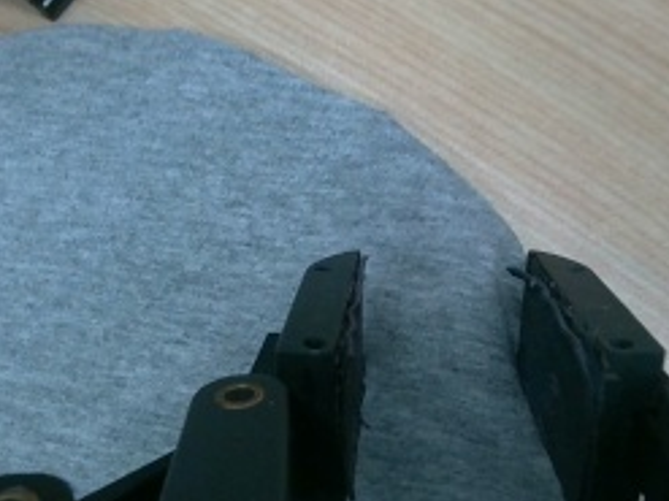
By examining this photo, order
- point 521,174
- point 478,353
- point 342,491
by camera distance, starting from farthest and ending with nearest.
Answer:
point 521,174, point 478,353, point 342,491

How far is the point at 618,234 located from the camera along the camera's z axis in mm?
112

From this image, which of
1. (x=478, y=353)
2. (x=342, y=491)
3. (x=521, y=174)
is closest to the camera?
(x=342, y=491)

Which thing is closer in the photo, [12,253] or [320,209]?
[320,209]

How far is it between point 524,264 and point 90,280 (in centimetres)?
8.4

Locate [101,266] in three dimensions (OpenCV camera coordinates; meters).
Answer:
(-0.046, 0.003, 0.122)

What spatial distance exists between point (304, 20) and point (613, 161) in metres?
0.074

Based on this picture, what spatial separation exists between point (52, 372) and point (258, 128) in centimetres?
6.2

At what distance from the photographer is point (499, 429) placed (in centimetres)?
9.0

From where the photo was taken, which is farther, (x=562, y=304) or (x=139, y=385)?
(x=139, y=385)

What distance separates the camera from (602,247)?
0.367 ft

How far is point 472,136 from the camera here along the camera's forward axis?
12.1 cm

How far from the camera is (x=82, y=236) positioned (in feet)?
0.407

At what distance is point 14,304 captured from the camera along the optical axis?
4.84 inches

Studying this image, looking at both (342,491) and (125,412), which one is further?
(125,412)

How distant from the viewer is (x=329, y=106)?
11.0cm

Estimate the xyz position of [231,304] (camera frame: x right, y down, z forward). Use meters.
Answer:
(-0.017, 0.009, 0.101)

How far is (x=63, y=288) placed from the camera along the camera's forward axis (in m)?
0.122

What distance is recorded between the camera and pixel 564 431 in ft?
0.249

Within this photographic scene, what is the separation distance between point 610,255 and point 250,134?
0.076 m

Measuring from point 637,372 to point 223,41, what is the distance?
0.111 metres

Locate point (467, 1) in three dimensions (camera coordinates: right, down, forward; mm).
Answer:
(30, -55, 129)

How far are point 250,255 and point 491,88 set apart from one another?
0.063 m
